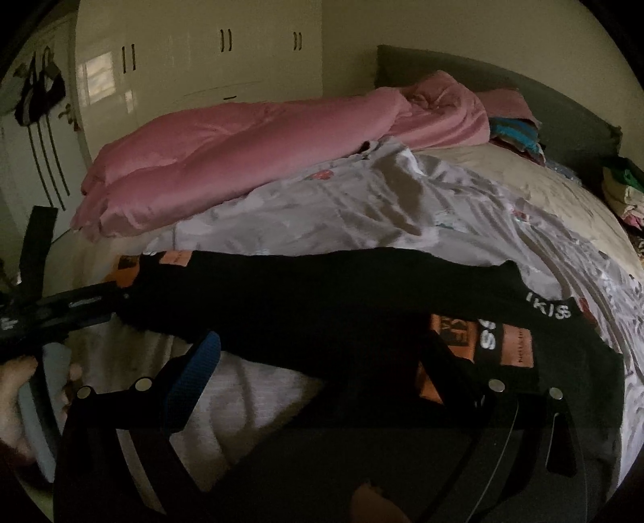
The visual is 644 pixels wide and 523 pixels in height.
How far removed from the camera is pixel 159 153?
1.284 ft

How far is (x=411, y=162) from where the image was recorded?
1.661 ft

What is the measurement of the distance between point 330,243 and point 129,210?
1.107 feet

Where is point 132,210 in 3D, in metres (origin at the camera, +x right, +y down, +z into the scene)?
(-0.315, -0.089, 0.318)

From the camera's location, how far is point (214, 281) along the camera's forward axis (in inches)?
9.98

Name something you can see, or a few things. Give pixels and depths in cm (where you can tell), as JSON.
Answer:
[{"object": "lettered collar", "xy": [549, 307]}, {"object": "black sweatshirt", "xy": [322, 306], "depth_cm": 22.4}, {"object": "pink duvet", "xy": [261, 153], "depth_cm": 42.9}, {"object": "pale patterned sheet", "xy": [362, 209]}, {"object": "bed", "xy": [503, 181]}]

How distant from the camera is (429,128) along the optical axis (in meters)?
0.717

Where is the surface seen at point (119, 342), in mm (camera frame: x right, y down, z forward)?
(-212, 83, 186)

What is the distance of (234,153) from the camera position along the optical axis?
16.12 inches

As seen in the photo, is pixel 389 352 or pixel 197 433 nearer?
pixel 197 433

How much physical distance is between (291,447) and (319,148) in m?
0.521

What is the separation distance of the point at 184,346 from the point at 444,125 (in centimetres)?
102.2

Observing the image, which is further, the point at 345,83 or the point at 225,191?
the point at 345,83

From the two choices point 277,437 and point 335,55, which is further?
point 335,55

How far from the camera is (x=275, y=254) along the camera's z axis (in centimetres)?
29.9

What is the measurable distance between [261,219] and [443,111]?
37.32 inches

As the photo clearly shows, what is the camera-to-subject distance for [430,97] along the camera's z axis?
0.935m

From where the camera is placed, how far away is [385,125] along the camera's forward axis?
623 mm
